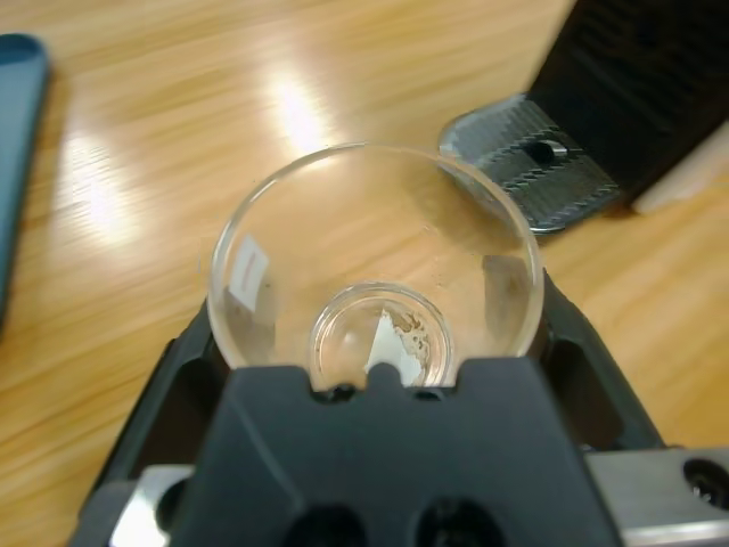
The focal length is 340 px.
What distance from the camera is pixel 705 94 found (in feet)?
0.420

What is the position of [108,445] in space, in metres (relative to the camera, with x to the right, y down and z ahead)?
(-0.101, 0.057, 0.128)

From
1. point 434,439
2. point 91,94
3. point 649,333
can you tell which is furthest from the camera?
point 91,94

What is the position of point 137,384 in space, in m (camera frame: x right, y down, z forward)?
(-0.096, 0.037, 0.138)

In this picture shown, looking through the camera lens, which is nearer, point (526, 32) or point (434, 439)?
point (434, 439)

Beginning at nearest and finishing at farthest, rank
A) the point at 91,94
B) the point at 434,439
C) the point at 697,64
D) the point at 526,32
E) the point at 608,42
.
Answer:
the point at 434,439 → the point at 697,64 → the point at 608,42 → the point at 91,94 → the point at 526,32

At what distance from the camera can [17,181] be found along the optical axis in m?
0.163

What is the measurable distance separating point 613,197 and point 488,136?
7.1 centimetres

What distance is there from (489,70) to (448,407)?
10.88 inches

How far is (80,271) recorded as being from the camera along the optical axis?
0.156 metres

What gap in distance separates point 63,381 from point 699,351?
0.961 feet

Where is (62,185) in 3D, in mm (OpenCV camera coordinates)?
(-163, -58, 175)

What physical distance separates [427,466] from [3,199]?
0.785 ft

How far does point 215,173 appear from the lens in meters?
0.186

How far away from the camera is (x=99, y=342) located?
0.472ft

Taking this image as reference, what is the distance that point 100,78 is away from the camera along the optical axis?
0.690ft

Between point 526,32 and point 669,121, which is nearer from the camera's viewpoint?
point 669,121

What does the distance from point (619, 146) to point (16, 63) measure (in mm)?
368

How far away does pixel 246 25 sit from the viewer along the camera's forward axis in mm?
244

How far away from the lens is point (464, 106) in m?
0.227

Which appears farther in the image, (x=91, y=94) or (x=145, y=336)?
(x=91, y=94)

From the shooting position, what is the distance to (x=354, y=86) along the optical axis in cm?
22.6

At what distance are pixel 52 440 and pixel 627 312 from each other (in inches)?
10.31
